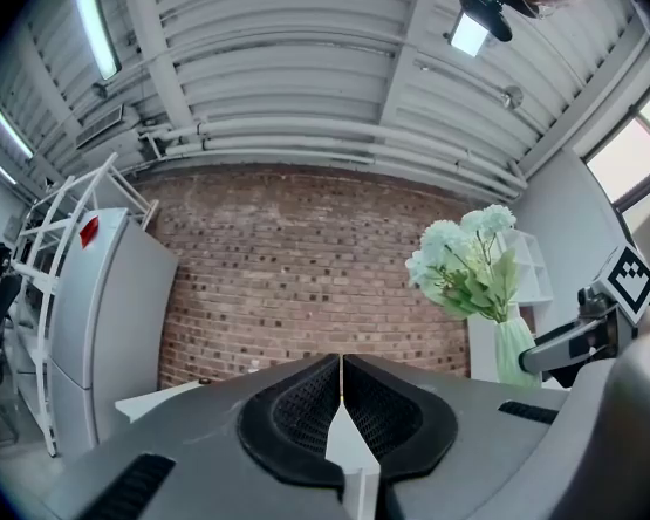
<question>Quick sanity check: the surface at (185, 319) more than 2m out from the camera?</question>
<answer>No</answer>
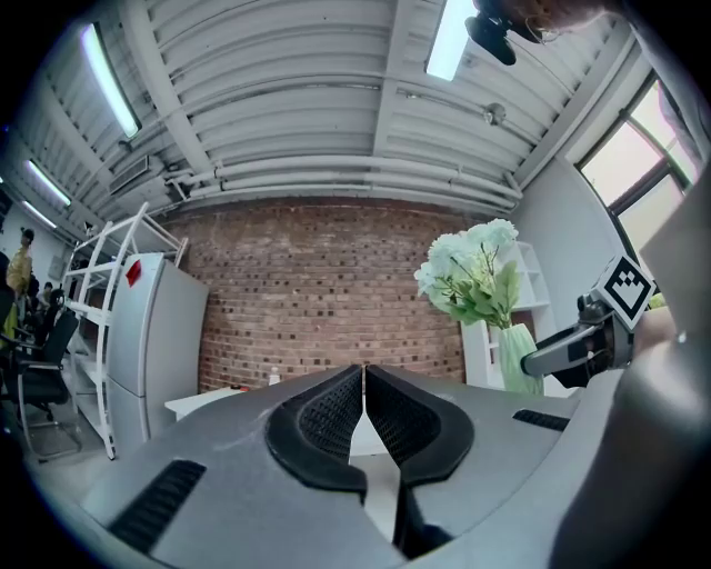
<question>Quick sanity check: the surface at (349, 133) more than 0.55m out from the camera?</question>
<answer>Yes</answer>
